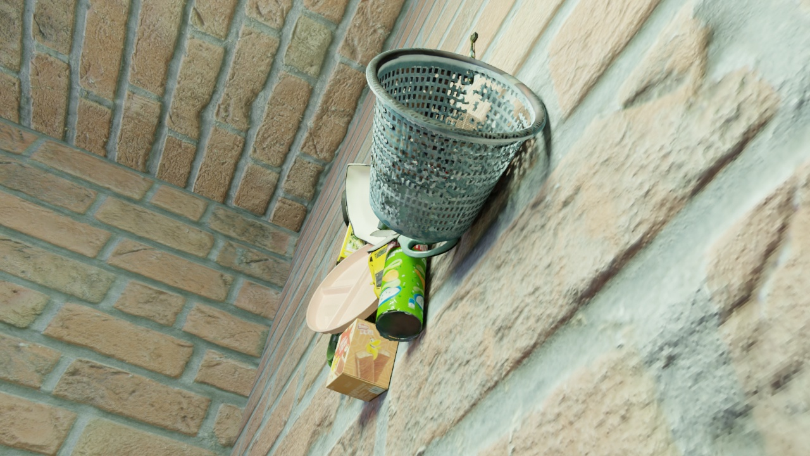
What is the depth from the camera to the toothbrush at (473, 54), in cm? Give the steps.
Opposite edges: (474, 32), (472, 83)
True size across the view ≈ 10.3 cm
Apparent size = sqrt((474 - 472)^2 + (83 - 32)^2) = 51 px
Focal length ≈ 580 px
Distance = focal length * true size / apparent size = 580 * 10.3 / 51 = 117.1 cm
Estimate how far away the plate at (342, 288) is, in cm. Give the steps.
Opposite edges: (370, 245), (310, 329)
True size across the view ≈ 19.8 cm
Apparent size = sqrt((370 - 310)^2 + (329 - 245)^2) = 103 px
Distance = focal length * true size / apparent size = 580 * 19.8 / 103 = 111.5 cm
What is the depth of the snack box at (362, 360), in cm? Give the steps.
Opposite edges: (373, 323), (352, 397)
True size across the view ≈ 12.3 cm
Apparent size = sqrt((373 - 352)^2 + (397 - 323)^2) = 77 px
Distance = focal length * true size / apparent size = 580 * 12.3 / 77 = 92.6 cm
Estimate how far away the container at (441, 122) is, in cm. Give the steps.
Opposite edges: (390, 128), (486, 128)
True size across the view ≈ 15.2 cm
Apparent size = 486 - 390 = 96 px
Distance = focal length * true size / apparent size = 580 * 15.2 / 96 = 91.8 cm
